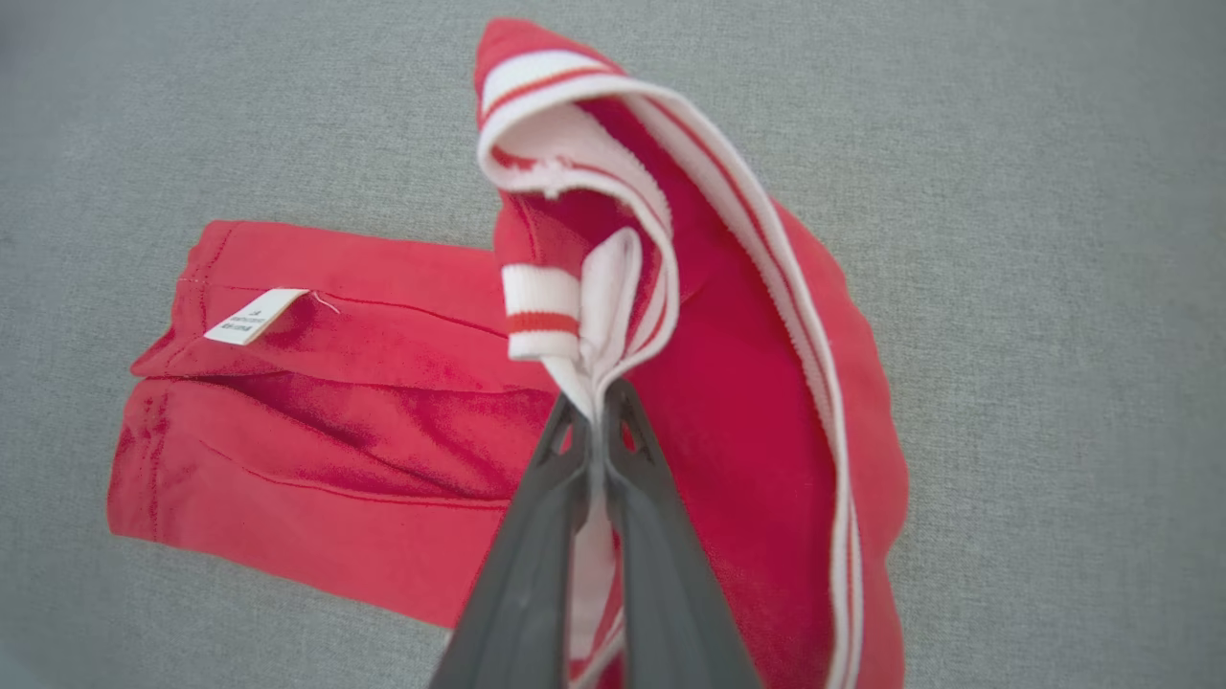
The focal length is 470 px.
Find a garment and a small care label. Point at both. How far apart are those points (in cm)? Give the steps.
Garment: at (326, 451), depth ~ 18.7 cm
Small care label: at (240, 328), depth ~ 18.8 cm
Gap in the image plane ~ 6.2 cm
Depth gap = 18.8 - 18.7 = 0.1 cm
Straight-line distance = sqrt(gap in the image plane**2 + depth gap**2) = sqrt(6.2**2 + 0.1**2) = 6.2 cm
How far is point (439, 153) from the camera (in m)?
0.232
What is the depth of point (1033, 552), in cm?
16.8
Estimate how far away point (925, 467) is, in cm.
17.6
